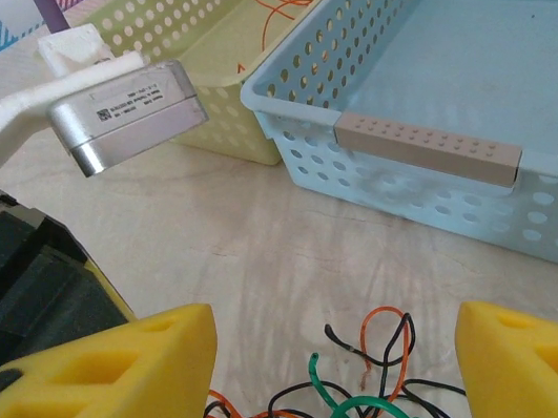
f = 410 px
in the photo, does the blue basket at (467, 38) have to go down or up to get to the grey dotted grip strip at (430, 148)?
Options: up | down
down
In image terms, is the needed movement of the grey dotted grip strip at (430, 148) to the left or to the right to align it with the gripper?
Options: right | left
left
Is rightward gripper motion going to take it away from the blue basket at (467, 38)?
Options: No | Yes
No
